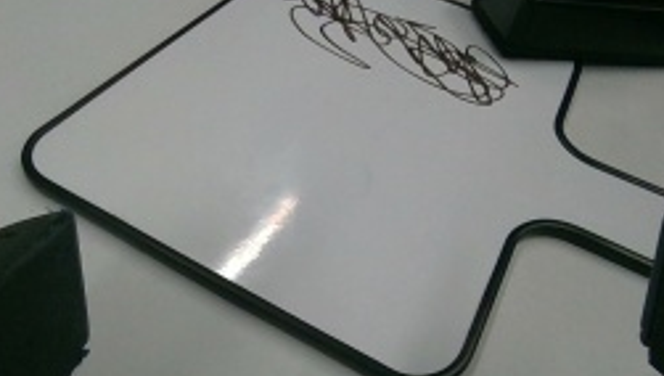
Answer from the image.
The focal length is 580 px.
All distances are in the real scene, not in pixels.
The point at (511, 271) and the point at (46, 239) sit about 15.0 cm from each other.
The Euclidean distance from the point at (546, 274) to the point at (358, 350) measures 7.1 cm.
The range from the camera to the point at (308, 72) is 24.4 cm.
Looking through the camera, the point at (358, 350) is about 16.1 cm away.
The point at (578, 358) and the point at (308, 72) sit about 14.9 cm from each other.
The difference in camera distance, the point at (511, 271) minus the point at (46, 239), is 11.2 cm.
The picture puts the point at (546, 274) at a depth of 19.0 cm.
The range from the camera to the point at (641, 144) is 24.2 cm.
